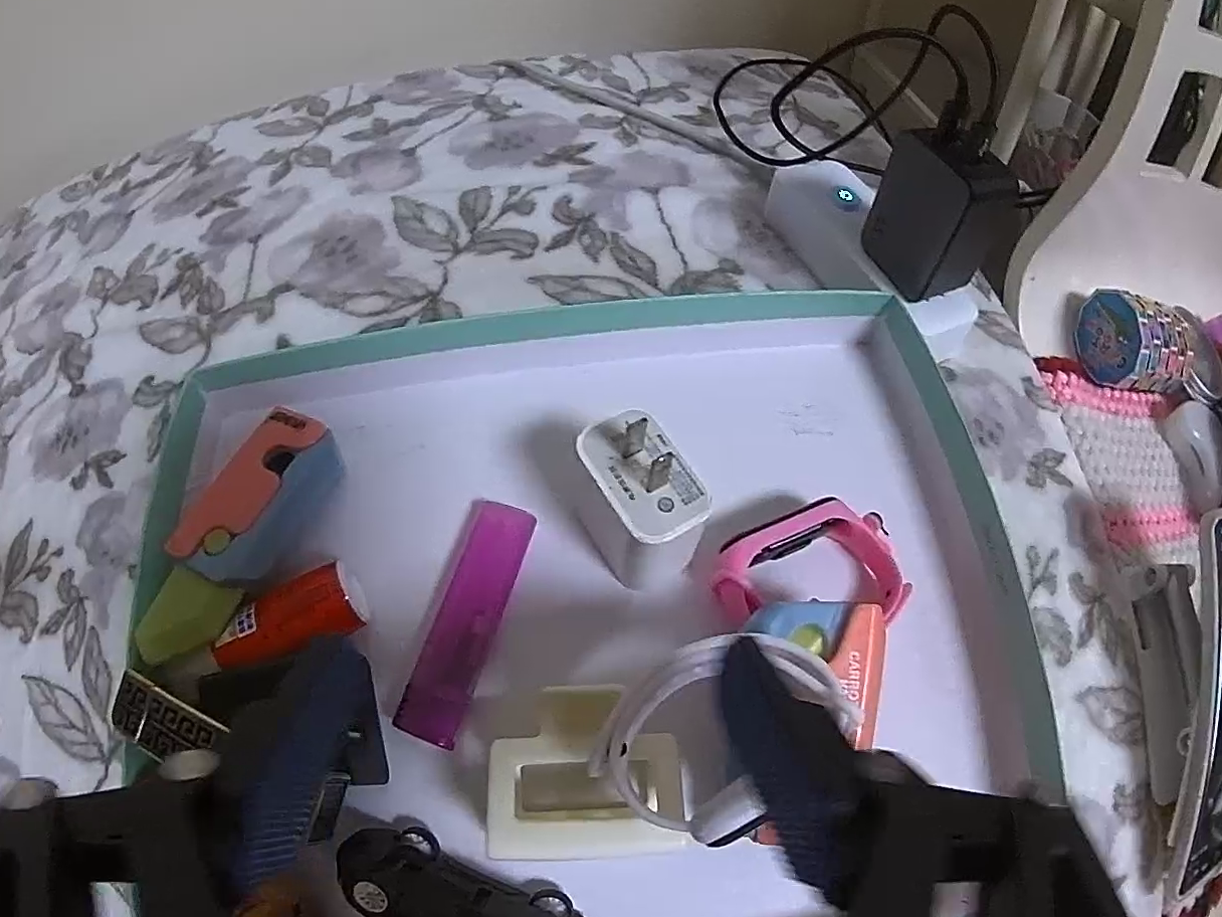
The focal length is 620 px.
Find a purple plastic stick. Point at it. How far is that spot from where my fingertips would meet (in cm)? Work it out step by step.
Where the fingertips would meet: pixel (534, 647), depth ≈ 12.9 cm
Purple plastic stick: pixel (464, 623), depth ≈ 18.9 cm
Forward = object depth - fingertip depth = 18.9 - 12.9 = 6.0 cm
Right of the fingertips ≈ -2.1 cm
Down from the fingertips ≈ 0.9 cm
Straight-line distance = √(forward² + right² + down²) = √(6.0² + (-2.1)² + 0.9²) = 6.4 cm
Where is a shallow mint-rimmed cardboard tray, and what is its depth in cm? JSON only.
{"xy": [962, 473], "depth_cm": 18.8}
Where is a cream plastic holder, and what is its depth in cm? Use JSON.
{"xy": [570, 784], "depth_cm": 15.1}
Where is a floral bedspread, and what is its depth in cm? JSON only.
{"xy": [359, 211], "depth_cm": 30.6}
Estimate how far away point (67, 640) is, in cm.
20.5
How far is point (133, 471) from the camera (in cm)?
24.1
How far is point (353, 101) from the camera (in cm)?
37.5
